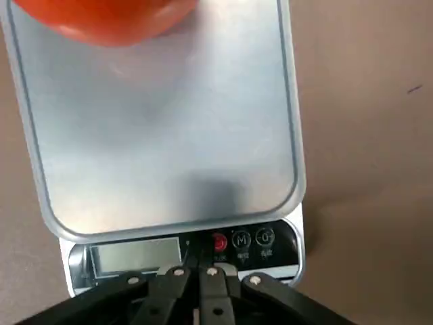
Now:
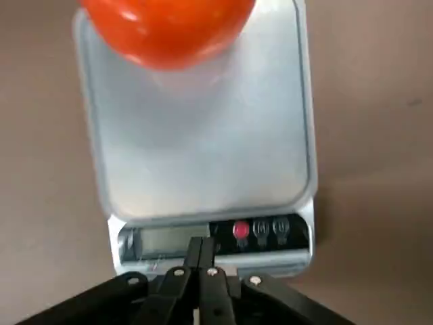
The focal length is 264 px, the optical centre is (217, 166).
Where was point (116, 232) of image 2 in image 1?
[67, 249]
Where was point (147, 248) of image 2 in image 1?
[106, 265]
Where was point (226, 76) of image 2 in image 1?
[192, 56]
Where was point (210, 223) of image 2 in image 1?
[179, 235]
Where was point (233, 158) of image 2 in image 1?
[203, 157]
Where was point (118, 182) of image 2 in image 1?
[62, 189]
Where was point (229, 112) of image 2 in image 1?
[197, 100]
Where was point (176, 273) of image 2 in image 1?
on the gripper
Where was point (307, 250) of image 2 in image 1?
[295, 263]
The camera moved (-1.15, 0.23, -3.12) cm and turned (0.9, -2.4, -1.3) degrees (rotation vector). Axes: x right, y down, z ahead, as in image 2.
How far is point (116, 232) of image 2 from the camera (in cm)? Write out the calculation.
In image 1: (67, 249)
Lens distortion: small
With the camera's turn undone = (67, 249) rotated by (-0.9, 2.4, 1.3) degrees = (79, 248)
Shift in x = 79 - 116 = -37 px
Pixels from centre = 79 - 217 = -138 px
Depth = (focal length * move right - pixels from centre * move ahead) / shift = (264 * (-1.15) - (-138) * (-3.12)) / (-37) = (-303.6 - 430.56) / (-37) = -734.16 / (-37) = 19.8 cm
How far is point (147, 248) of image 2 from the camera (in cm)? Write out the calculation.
In image 1: (106, 265)
Lens distortion: small
With the camera's turn undone = (106, 265) rotated by (-0.9, 2.4, 1.3) degrees = (116, 266)
Shift in x = 116 - 147 = -31 px
Pixels from centre = 116 - 217 = -101 px
Depth = (focal length * move right - pixels from centre * move ahead) / shift = (264 * (-1.15) - (-101) * (-3.12)) / (-31) = (-303.6 - 315.12) / (-31) = -618.72 / (-31) = 20.0 cm
